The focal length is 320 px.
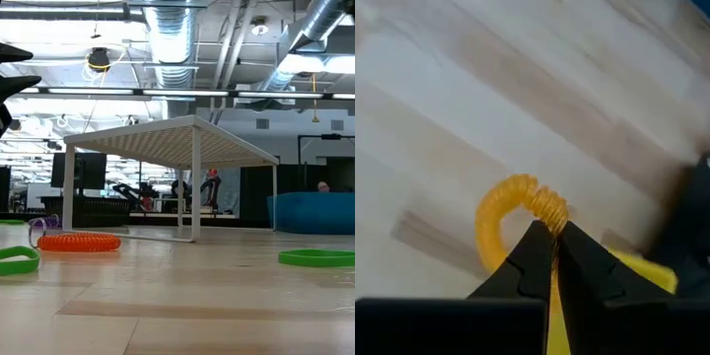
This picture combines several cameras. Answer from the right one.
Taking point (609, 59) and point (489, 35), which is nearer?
point (489, 35)

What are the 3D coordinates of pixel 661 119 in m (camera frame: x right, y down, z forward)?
(0.115, -0.052, 0.291)

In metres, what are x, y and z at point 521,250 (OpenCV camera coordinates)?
(-0.003, 0.018, 0.080)

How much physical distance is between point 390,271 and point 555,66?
20.2 cm

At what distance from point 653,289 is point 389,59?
22.0 cm

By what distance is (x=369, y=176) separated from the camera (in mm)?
220

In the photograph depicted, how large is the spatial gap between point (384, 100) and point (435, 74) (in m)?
0.04

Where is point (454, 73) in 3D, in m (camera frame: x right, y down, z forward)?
(-0.057, -0.075, 0.230)

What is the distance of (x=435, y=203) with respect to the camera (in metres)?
0.24

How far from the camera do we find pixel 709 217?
0.27 metres

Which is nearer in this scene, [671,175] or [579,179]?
[579,179]

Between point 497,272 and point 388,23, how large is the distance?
0.21 meters

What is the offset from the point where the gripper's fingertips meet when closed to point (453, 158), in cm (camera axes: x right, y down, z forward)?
(-6.6, -3.3, 12.8)

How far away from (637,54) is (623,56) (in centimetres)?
1.4

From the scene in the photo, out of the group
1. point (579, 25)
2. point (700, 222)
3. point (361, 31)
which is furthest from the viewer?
point (700, 222)

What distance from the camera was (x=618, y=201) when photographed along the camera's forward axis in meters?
0.29

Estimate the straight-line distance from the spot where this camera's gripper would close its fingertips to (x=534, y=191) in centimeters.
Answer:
1.5

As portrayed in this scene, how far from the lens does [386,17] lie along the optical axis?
0.21 m

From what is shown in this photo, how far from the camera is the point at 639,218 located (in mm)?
297

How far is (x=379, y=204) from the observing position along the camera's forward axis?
0.736ft

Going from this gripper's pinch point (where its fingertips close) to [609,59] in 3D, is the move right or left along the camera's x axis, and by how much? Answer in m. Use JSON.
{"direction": "right", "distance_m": 0.057}

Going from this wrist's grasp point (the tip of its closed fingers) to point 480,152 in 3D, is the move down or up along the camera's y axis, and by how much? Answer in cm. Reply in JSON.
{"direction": "up", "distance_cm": 3.8}

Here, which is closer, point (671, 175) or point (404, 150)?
point (404, 150)

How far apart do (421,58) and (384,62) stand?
0.03 meters

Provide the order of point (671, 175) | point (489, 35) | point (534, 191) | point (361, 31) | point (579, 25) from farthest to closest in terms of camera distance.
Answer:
point (671, 175)
point (579, 25)
point (489, 35)
point (361, 31)
point (534, 191)

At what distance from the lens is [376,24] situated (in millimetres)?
210

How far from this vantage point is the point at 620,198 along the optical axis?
0.29m
